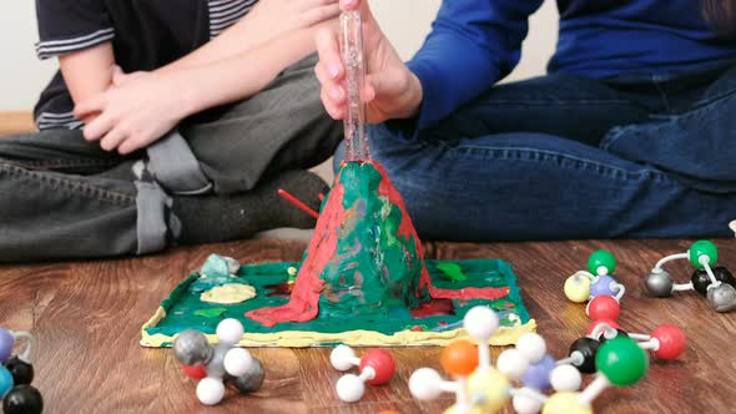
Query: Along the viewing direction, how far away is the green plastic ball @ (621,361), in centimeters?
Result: The camera is 82.9 cm from the green plastic ball @ (621,361).
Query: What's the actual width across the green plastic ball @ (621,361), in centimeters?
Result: Close to 3.3 cm.
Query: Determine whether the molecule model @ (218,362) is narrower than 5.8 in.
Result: Yes.
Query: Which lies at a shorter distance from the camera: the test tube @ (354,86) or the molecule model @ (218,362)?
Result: Looks like the molecule model.
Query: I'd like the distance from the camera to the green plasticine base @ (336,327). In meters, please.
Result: The green plasticine base @ (336,327) sits about 1.041 m away.
